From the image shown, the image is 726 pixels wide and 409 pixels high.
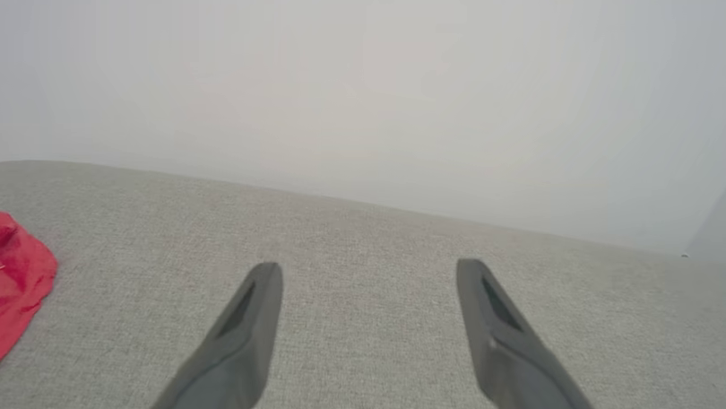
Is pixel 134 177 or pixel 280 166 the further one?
pixel 280 166

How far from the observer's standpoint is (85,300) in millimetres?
280

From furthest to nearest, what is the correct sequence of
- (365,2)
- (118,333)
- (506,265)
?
(365,2), (506,265), (118,333)

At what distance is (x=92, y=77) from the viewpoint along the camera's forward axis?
0.527 metres

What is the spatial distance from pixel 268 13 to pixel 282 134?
0.149 metres

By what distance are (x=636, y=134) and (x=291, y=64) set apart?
49.8cm

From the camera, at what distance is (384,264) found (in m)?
0.354

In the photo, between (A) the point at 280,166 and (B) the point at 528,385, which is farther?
(A) the point at 280,166

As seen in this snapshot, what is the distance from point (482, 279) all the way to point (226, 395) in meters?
0.055

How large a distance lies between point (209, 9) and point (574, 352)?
0.496 m

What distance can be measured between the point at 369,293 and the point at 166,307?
13.5 cm

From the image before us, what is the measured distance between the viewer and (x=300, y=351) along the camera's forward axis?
0.268 m

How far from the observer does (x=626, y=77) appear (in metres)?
0.578

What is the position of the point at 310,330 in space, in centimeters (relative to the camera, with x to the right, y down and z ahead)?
(-3.4, 8.1, 28.2)

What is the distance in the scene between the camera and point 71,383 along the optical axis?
0.230 m

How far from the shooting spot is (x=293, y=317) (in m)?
0.290

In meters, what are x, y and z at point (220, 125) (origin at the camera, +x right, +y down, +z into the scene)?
(-0.183, -0.102, 0.569)

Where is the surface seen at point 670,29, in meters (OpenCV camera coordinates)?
(0.399, -0.228, 0.547)

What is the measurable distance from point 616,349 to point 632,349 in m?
0.013

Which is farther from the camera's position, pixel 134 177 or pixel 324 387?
pixel 134 177

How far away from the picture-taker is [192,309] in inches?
11.14

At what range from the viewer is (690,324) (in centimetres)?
35.3

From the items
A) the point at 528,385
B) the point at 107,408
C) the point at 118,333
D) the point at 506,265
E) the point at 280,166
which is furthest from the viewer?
the point at 280,166
